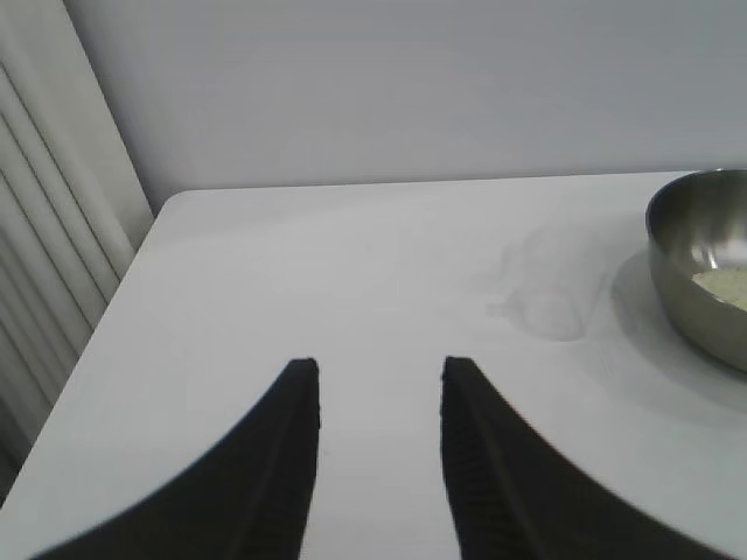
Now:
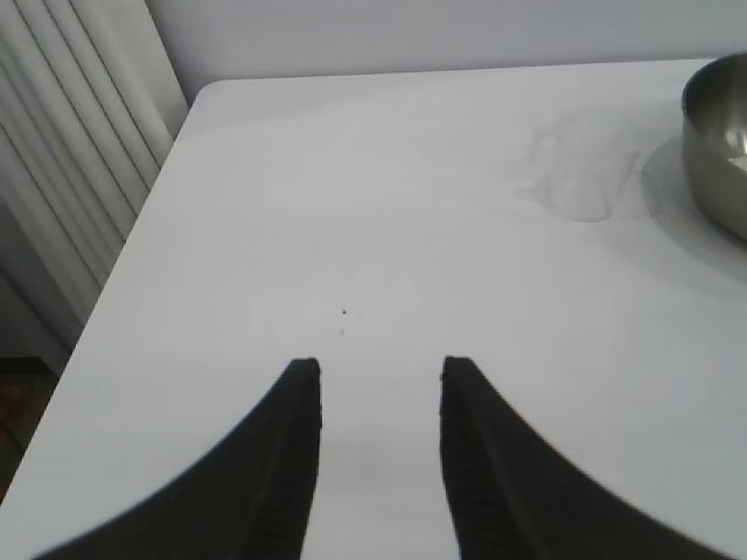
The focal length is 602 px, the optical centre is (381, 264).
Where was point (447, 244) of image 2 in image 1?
[416, 365]
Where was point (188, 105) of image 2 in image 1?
[153, 215]
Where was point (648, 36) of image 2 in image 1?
[608, 154]
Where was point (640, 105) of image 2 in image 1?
[605, 220]
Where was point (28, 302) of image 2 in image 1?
out of view
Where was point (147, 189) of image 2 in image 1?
[103, 300]
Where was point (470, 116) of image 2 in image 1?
[439, 228]
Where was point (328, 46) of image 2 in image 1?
[297, 158]
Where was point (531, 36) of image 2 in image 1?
[496, 152]
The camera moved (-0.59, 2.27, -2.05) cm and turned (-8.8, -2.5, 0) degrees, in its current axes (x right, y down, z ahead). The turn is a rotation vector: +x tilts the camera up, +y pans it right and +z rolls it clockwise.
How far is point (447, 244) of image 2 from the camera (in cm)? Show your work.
In image 1: (416, 365)
Lens distortion: small
Corrected for the turn = (416, 365) rotated by (8.8, 2.5, 0) degrees = (442, 272)
Disparity in y = 272 - 244 = 28 px
Pixels from centre = 272 - 264 = 8 px
Depth = (focal length · move down - pixels from centre · move ahead) / disparity = (602 · 2.27 - 8 · (-2.05)) / 28 = (1366.54 - (-16.4)) / 28 = 1382.94 / 28 = 49.4 cm
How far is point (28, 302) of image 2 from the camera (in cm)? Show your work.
In image 1: out of view, so can't triangulate
Depth ≈ 92.5 cm
